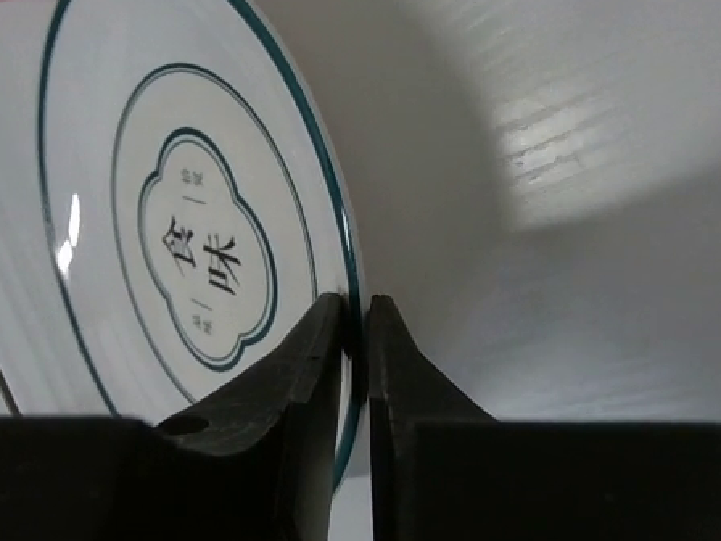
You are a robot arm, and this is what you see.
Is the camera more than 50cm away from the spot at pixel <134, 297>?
no

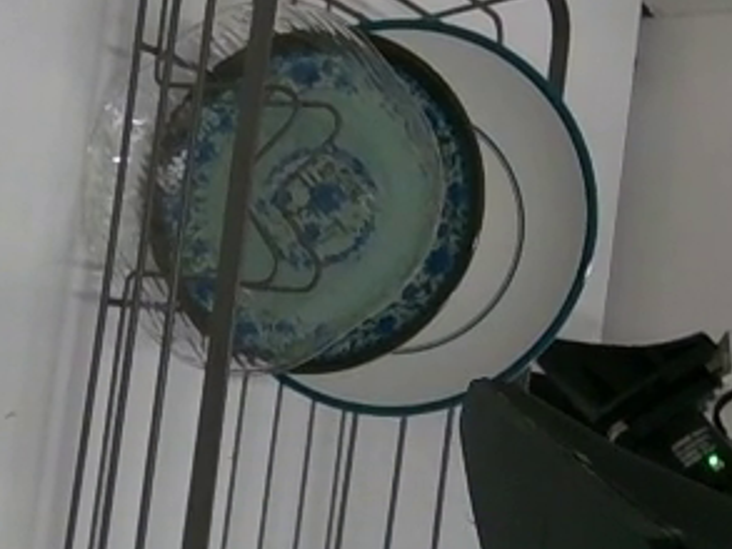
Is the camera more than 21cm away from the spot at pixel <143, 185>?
yes

